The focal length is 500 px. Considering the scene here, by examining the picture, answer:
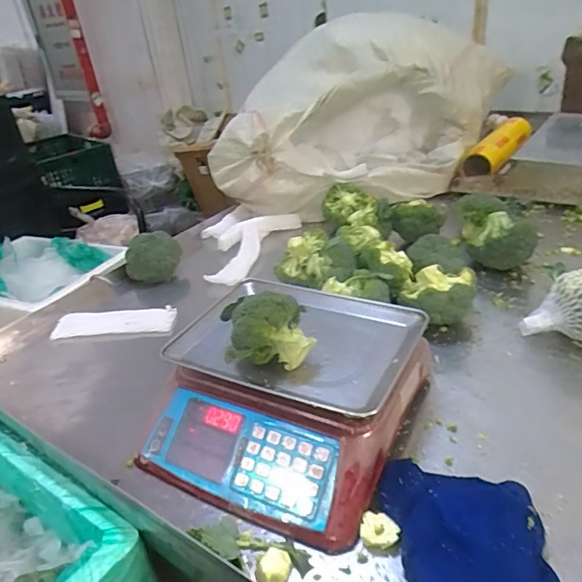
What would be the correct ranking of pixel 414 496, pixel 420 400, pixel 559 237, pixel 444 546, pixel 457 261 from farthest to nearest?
pixel 559 237 → pixel 457 261 → pixel 420 400 → pixel 414 496 → pixel 444 546

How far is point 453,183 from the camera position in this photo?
1320mm

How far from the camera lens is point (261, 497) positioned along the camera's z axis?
59.0 centimetres

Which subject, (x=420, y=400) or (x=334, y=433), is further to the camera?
(x=420, y=400)

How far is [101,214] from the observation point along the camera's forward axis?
219.1 cm

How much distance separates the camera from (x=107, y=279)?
1.154 meters

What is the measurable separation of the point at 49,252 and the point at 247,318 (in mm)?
1335

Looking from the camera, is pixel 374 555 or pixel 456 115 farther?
pixel 456 115

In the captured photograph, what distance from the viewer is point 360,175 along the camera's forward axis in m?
1.338

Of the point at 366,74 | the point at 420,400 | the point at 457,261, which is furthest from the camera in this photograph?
the point at 366,74

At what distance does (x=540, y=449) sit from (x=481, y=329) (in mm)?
259

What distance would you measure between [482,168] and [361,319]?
0.768 meters

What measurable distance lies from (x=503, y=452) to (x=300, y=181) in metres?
0.784

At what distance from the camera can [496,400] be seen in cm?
72.3

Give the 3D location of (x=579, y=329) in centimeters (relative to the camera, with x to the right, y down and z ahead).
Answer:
(43.9, 5.8, 76.2)

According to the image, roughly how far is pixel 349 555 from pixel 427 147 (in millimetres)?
1155

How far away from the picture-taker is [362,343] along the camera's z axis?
694mm

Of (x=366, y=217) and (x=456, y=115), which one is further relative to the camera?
(x=456, y=115)

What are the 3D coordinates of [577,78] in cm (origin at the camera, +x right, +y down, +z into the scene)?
(95.6, -71.0, 167.2)

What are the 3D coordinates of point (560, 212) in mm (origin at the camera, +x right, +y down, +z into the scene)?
(651, -189, 1212)

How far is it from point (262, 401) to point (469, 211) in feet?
2.308

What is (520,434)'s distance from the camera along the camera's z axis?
66.5cm

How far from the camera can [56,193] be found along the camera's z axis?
2004 mm
